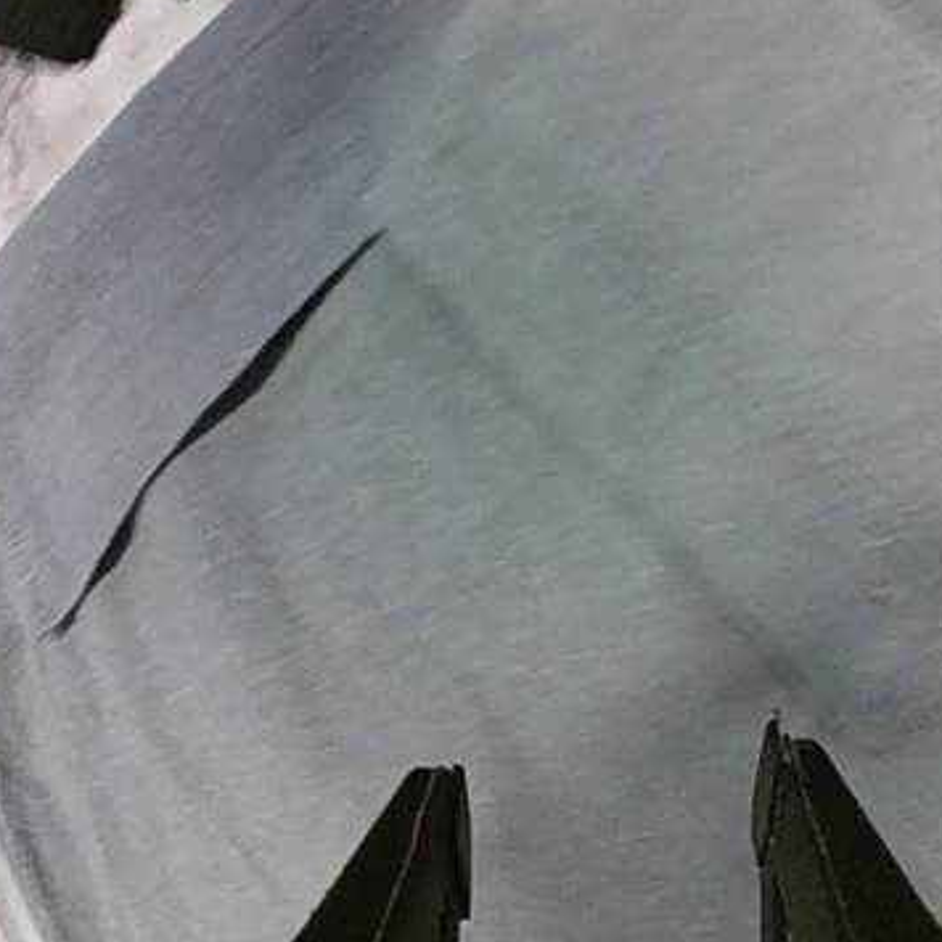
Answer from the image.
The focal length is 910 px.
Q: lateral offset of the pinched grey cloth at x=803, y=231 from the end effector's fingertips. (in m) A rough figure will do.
0.03 m right

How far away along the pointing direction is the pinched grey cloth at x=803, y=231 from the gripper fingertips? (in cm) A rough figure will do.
7 cm

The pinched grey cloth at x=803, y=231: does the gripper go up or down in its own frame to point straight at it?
up

